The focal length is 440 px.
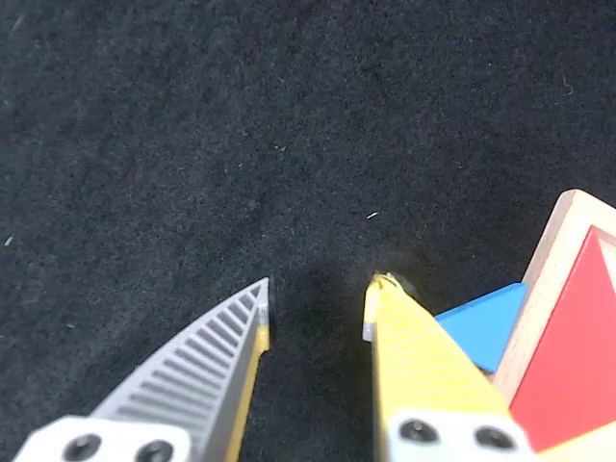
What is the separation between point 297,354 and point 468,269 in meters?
0.069

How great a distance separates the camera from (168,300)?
148 millimetres

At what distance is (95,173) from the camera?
0.486 feet

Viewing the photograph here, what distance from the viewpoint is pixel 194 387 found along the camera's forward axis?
91 mm

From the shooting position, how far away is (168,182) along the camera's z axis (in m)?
0.150

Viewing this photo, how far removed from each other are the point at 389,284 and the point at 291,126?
0.217 ft

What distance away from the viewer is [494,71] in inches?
6.54

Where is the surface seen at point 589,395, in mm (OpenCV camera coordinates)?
(104, 61, 156)

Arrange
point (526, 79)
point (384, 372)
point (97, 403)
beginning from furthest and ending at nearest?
point (526, 79) → point (97, 403) → point (384, 372)

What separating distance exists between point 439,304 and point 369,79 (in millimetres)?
86

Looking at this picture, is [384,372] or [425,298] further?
[425,298]

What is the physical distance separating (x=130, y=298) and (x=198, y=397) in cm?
7.0

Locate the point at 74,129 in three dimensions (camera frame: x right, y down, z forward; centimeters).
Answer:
(-7.5, -3.2, 14.8)

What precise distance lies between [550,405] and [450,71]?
125 millimetres

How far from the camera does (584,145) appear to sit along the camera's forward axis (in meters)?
0.168

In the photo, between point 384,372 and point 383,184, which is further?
point 383,184

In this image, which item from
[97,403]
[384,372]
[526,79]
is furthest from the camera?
[526,79]

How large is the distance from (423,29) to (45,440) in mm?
168

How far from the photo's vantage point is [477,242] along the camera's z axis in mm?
161

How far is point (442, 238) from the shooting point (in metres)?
0.160

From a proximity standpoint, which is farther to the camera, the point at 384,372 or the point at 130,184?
the point at 130,184

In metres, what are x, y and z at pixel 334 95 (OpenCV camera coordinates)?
(0.013, -0.047, 0.159)

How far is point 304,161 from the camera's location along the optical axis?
156 mm
